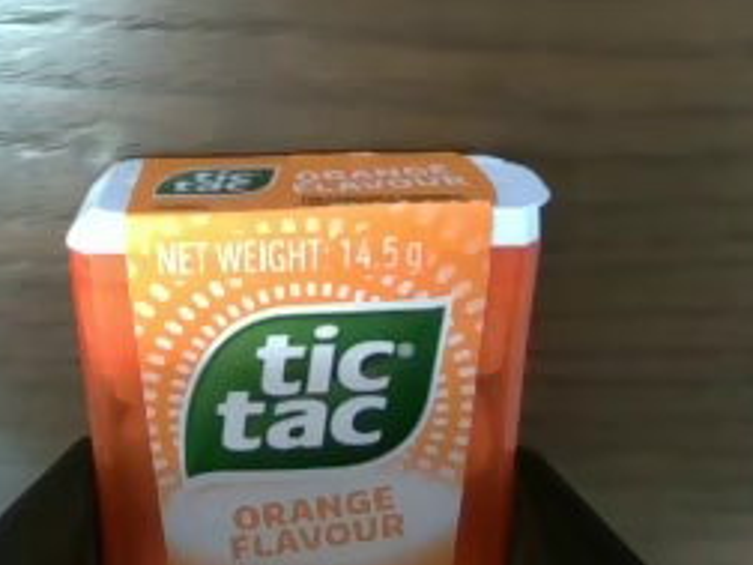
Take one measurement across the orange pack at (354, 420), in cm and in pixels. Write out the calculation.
Actual size: about 3.6 cm
Edge pixels: (94, 420), (515, 420)
Size in the image = 515 - 94 = 421 px
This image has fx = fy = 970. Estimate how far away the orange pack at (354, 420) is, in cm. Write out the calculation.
Depth = focal length * actual size / size in the image = 970 * 3.6 / 421 = 8.3 cm
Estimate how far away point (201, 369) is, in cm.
8.1
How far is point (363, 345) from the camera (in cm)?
8.1
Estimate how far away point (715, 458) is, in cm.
10.6
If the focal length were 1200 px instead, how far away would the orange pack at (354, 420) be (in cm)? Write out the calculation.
Depth = focal length * actual size / size in the image = 1200 * 3.6 / 421 = 10.3 cm
